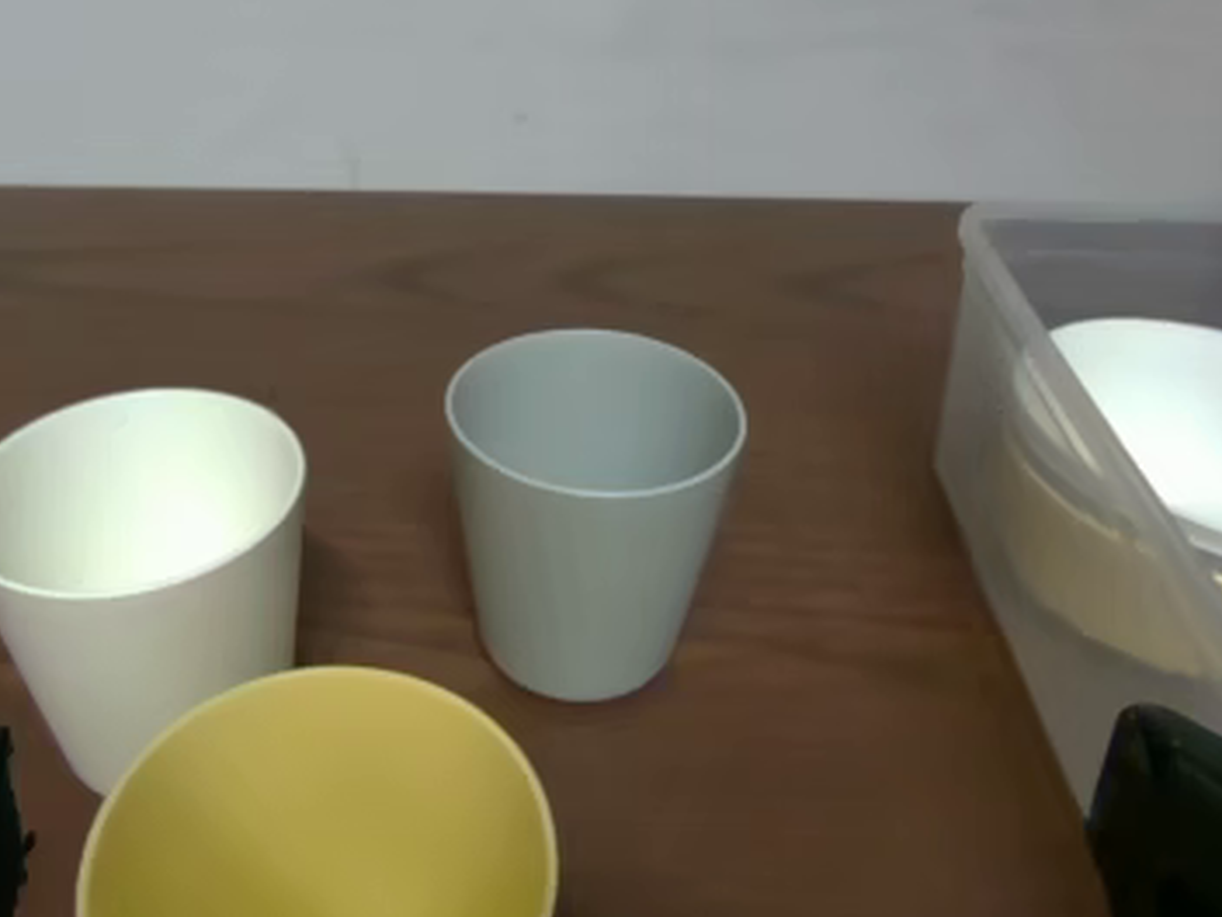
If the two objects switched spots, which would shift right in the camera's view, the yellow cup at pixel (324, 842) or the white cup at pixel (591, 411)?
the yellow cup
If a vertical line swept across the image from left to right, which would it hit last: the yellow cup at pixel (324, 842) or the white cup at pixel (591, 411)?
the white cup
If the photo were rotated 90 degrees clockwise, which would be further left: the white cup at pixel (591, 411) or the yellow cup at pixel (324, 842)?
the yellow cup
